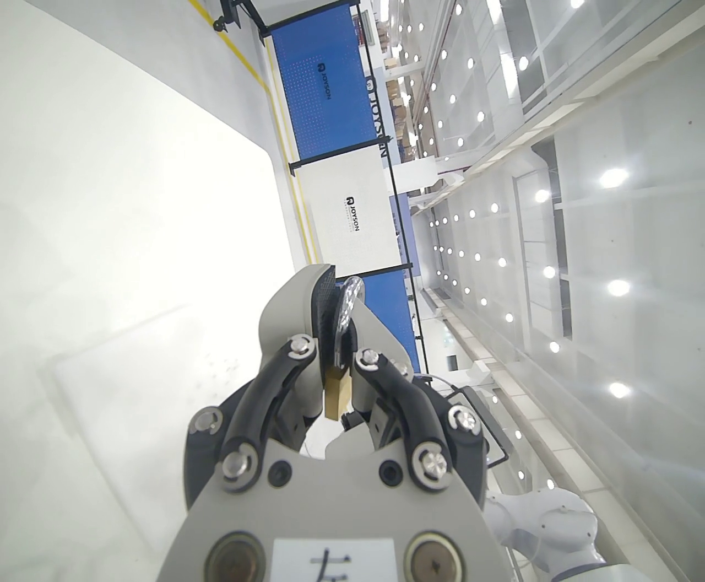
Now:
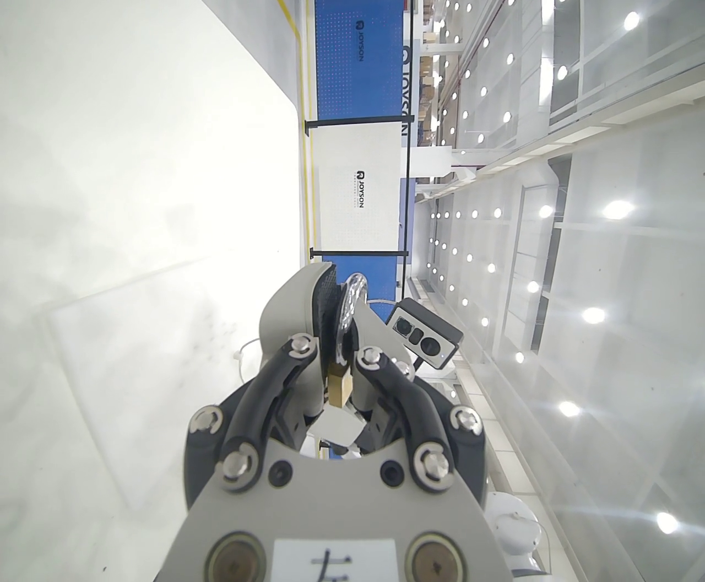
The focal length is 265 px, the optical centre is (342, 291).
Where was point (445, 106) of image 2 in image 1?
[419, 121]
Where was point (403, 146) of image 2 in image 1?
[385, 166]
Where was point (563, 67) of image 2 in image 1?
[523, 58]
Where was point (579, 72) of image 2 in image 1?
[539, 58]
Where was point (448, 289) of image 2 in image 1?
[463, 292]
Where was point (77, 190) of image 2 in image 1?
[68, 258]
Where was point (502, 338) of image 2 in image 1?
[531, 331]
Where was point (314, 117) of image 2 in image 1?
[296, 158]
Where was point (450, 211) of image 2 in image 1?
[448, 217]
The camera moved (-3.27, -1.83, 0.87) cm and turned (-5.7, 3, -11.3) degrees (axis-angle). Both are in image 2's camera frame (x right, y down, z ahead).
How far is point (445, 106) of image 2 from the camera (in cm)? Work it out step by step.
Match in image 1: (419, 121)
Lens distortion: small
Corrected for the turn = (419, 121) rotated by (5.7, -3, 11.3) degrees = (445, 103)
Parallax in y = 103 - 106 = -3 px, too small to triangulate
Estimated depth ~ 911.2 cm
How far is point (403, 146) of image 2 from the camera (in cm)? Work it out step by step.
Match in image 1: (385, 166)
Lens distortion: small
Corrected for the turn = (385, 166) rotated by (5.7, -3, 11.3) degrees = (400, 144)
Parallax in x = 400 - 403 = -3 px, too small to triangulate
Estimated depth ~ 267.2 cm
